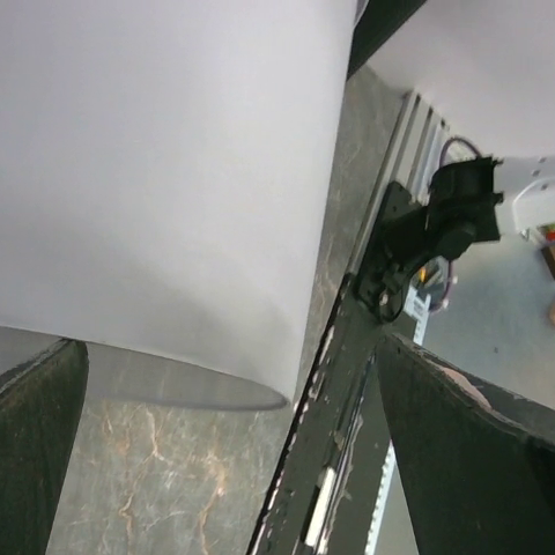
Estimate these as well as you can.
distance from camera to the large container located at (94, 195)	13 centimetres.
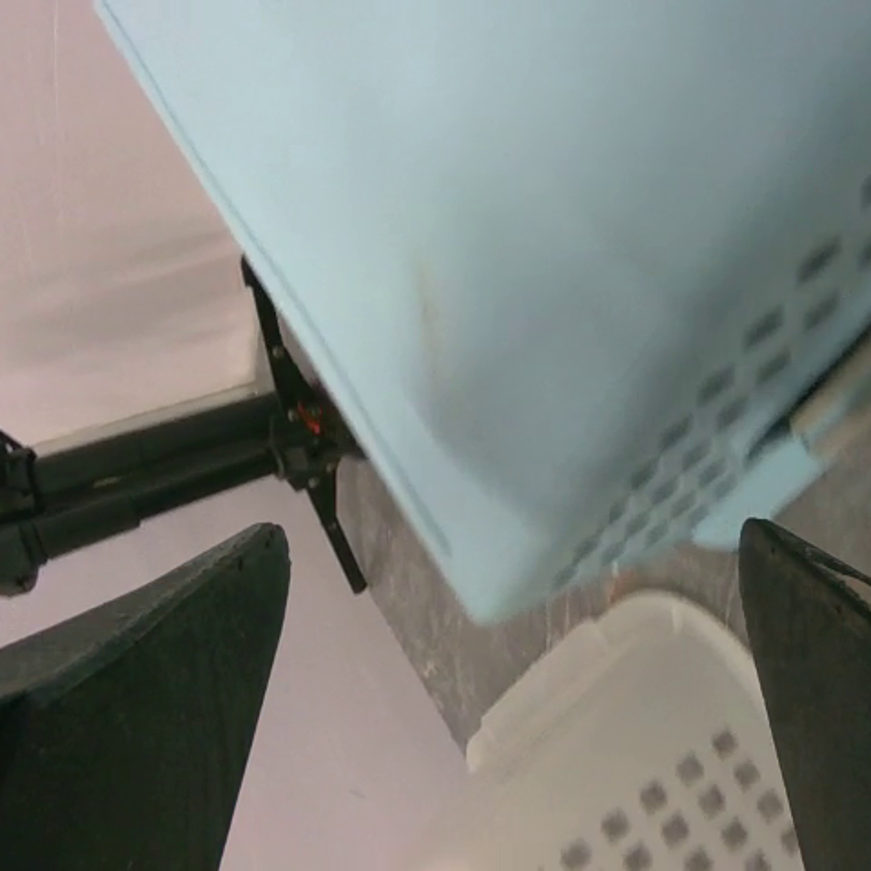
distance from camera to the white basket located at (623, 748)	23 centimetres.
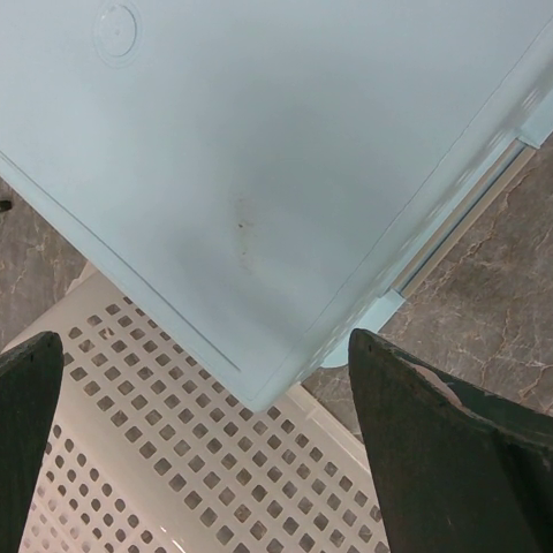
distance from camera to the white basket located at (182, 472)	24 centimetres.
